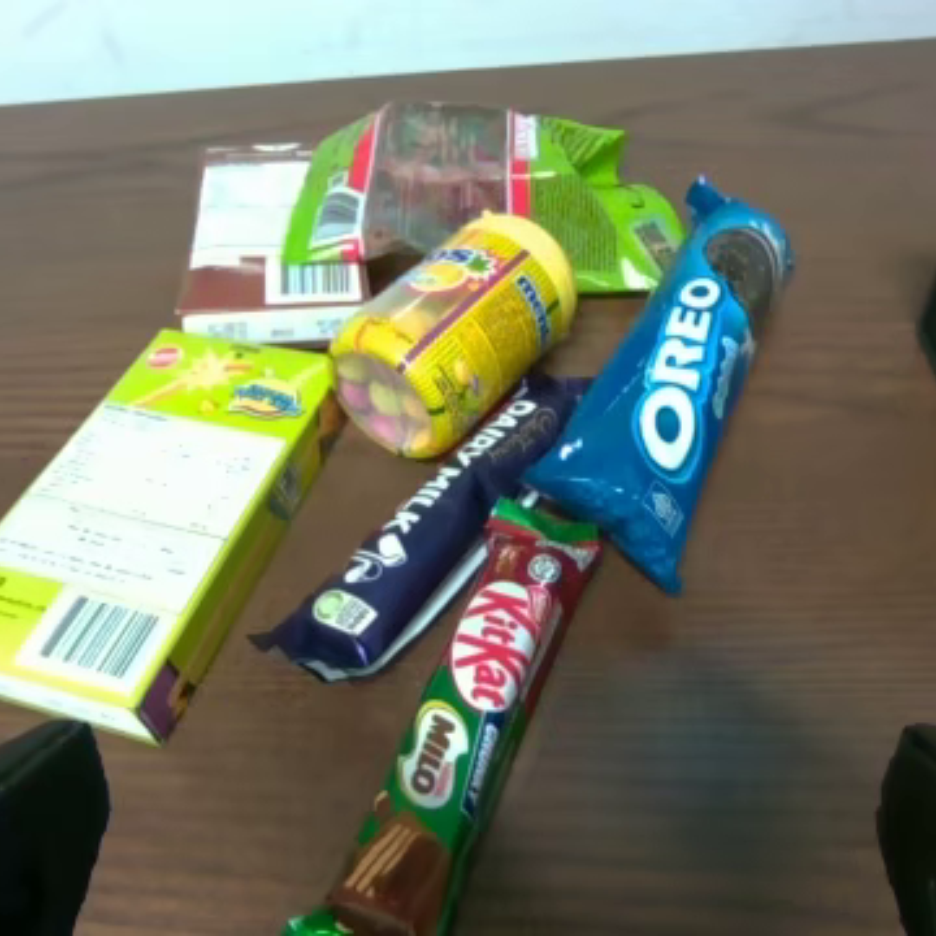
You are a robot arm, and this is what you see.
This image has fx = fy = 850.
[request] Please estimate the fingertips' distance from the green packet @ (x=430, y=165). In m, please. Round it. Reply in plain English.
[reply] 0.35 metres away.
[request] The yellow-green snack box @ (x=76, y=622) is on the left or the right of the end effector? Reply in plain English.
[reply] Pretty sure it's left.
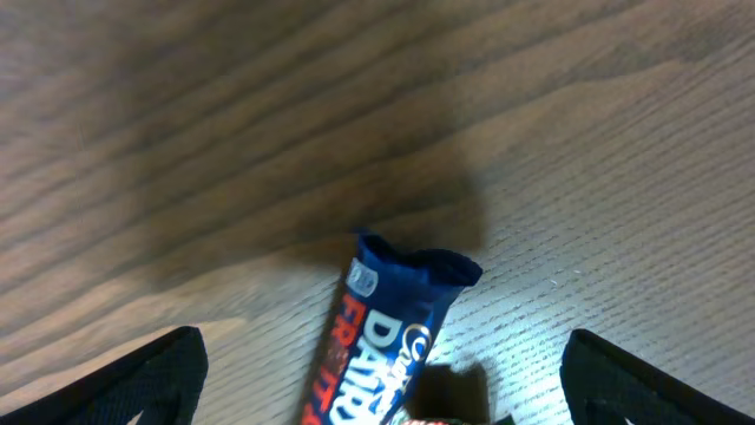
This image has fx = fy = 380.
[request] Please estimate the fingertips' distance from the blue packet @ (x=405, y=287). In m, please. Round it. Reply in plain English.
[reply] 0.02 metres away.
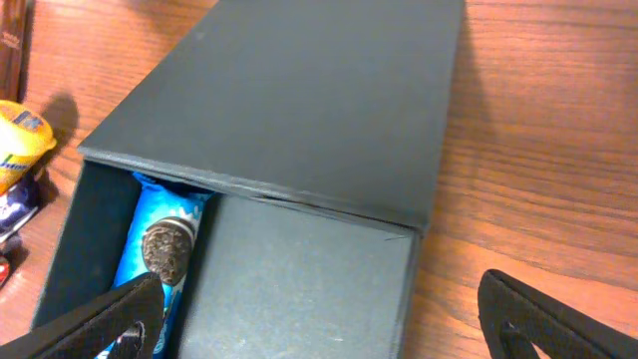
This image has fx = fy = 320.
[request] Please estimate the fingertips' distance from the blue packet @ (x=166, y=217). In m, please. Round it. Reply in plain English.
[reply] 0.15 metres away.
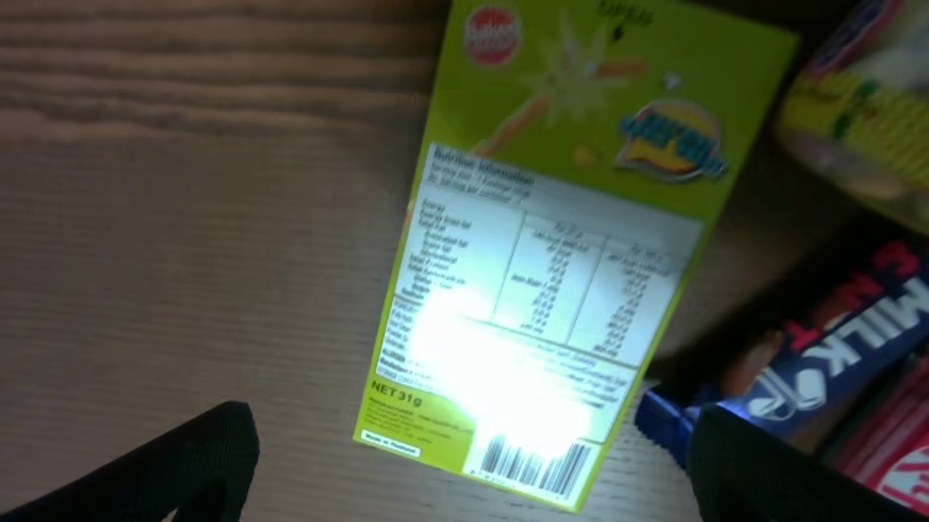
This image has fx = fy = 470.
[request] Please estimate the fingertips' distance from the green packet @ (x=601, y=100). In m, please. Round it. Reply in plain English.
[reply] 0.08 metres away.
